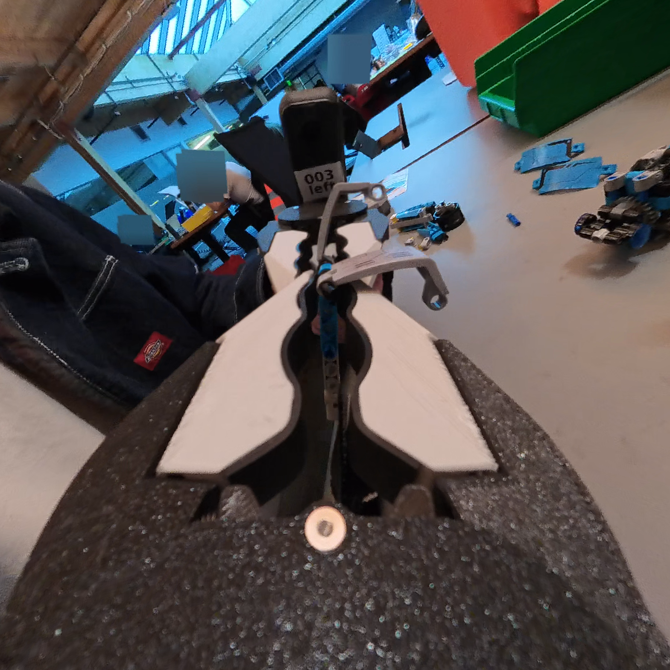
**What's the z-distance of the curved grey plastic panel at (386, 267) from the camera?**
Close to 119 millimetres.

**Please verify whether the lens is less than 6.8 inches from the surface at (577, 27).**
no

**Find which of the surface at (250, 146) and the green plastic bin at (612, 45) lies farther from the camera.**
Looks like the surface at (250, 146).

